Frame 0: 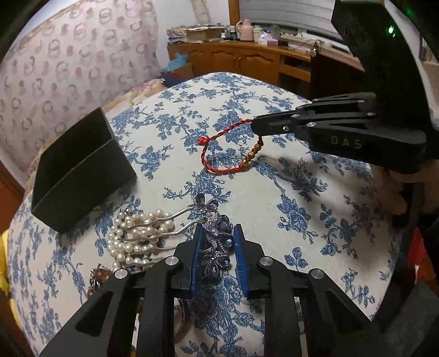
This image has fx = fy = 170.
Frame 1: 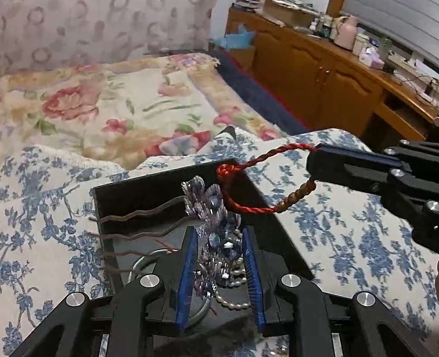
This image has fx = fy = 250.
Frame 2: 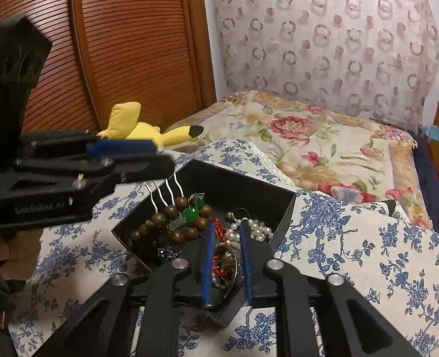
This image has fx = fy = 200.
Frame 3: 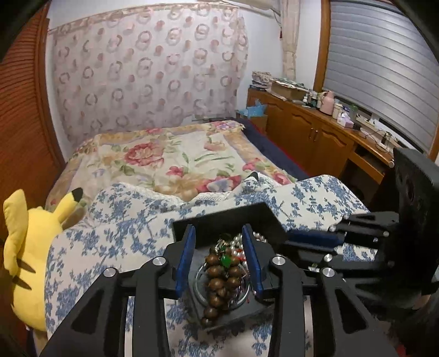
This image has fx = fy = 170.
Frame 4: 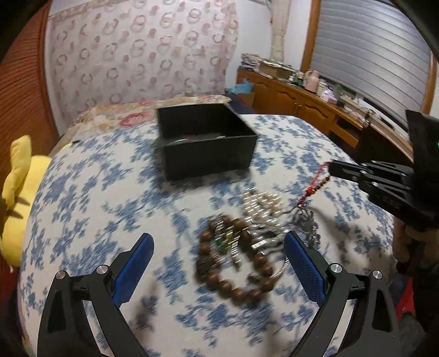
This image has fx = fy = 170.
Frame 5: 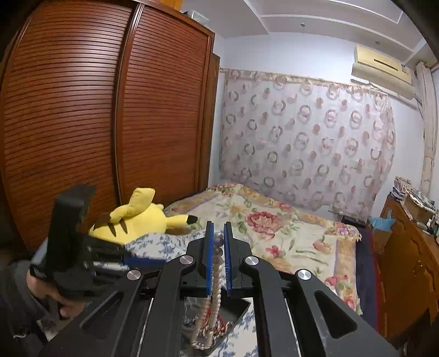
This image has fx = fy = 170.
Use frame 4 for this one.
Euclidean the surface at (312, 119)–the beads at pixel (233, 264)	149.7 cm.
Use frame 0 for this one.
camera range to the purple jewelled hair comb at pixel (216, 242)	12.1 cm.
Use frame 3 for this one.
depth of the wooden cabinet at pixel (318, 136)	123.9 cm.
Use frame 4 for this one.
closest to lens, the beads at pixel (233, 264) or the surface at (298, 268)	The surface at (298, 268).
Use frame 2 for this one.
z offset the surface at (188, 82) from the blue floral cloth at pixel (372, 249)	100.4 cm.
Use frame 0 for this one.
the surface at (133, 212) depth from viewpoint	14.9 cm.
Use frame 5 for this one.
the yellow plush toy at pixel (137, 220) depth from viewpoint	69.0 cm.
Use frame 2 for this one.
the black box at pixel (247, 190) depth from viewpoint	20.1 cm.
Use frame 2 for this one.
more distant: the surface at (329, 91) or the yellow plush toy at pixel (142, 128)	The surface at (329, 91).
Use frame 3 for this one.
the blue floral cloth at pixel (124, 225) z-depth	24.1 cm.
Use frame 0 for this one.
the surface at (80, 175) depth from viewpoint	12.0 cm.
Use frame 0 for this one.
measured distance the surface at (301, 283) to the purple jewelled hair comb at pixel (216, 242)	7.0 cm.
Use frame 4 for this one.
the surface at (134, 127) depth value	31.2 cm.
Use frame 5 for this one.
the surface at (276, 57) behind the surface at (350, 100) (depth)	32.7 cm.
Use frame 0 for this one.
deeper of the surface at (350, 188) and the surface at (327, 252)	The surface at (350, 188).
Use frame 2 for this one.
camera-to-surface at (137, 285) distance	6.4 cm.
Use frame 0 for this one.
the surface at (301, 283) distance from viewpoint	6.5 cm.
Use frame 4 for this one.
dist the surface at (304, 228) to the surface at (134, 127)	35.9 cm.
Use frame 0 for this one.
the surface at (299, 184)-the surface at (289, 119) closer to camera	The surface at (289, 119).
